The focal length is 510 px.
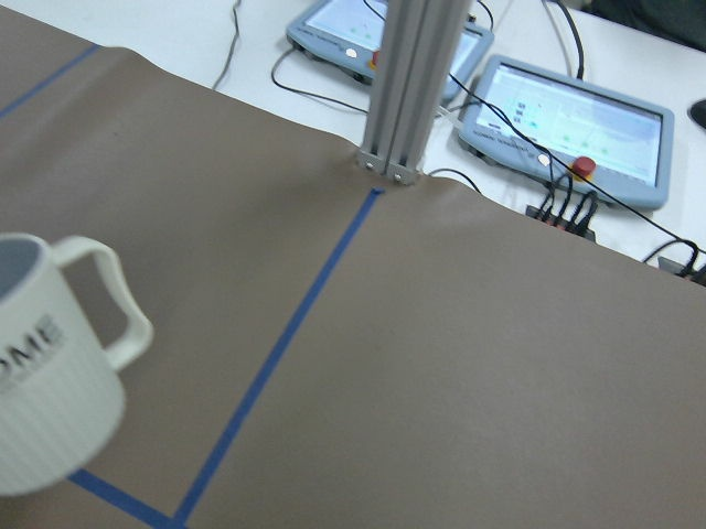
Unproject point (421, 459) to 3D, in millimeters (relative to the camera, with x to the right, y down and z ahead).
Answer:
(49, 144, 374)

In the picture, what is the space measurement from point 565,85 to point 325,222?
1.496 feet

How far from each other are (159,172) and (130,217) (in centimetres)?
5.3

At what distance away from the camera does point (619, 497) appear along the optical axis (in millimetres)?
372

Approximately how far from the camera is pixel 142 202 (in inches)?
17.87

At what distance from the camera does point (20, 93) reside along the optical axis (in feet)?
1.639

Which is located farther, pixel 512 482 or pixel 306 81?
pixel 306 81

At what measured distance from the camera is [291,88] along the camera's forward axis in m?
0.700

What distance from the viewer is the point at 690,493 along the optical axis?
1.239ft

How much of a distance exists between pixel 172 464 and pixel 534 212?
1.562 ft

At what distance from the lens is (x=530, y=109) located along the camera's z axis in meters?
0.683

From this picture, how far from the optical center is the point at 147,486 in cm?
35.0

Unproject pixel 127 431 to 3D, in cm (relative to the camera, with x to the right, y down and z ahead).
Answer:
(-16.3, 12.1, 36.5)

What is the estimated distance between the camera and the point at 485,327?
0.426 metres

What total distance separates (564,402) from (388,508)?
161 mm

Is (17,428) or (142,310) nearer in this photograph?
(17,428)

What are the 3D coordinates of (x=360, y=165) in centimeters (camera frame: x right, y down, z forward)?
(0.6, -9.4, 49.3)

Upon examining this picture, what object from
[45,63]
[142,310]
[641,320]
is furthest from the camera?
[45,63]

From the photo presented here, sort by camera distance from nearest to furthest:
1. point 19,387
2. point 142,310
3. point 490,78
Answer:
point 19,387 → point 142,310 → point 490,78

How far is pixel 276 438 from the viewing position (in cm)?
37.2

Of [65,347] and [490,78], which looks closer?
[65,347]

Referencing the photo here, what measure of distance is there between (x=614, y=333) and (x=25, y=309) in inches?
16.70

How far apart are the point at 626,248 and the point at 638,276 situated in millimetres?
161
